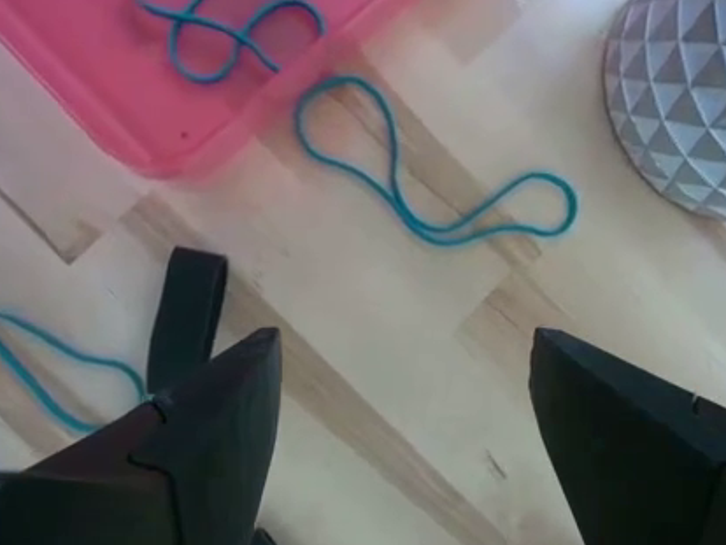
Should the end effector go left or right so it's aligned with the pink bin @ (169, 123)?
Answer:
Left
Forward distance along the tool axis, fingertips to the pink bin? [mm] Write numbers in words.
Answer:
One hundred forty millimetres
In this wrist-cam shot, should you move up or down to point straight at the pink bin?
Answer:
Up
